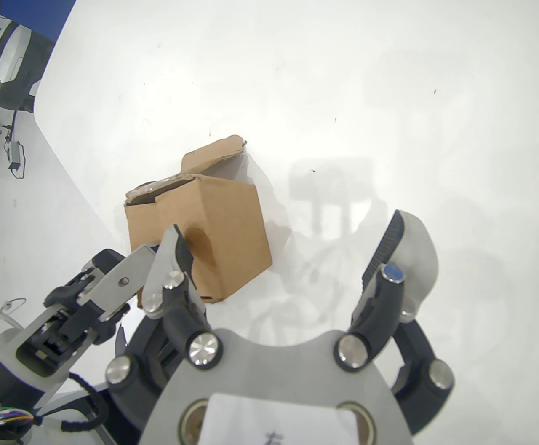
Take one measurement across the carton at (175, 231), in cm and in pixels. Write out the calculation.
Physical size ~ 11.7 cm
Edges: (130, 244), (261, 209)
Apparent size = sqrt((261 - 130)**2 + (244 - 209)**2) = 136 px
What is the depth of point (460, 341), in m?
0.15
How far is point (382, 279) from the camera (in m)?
0.08
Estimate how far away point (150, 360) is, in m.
0.07
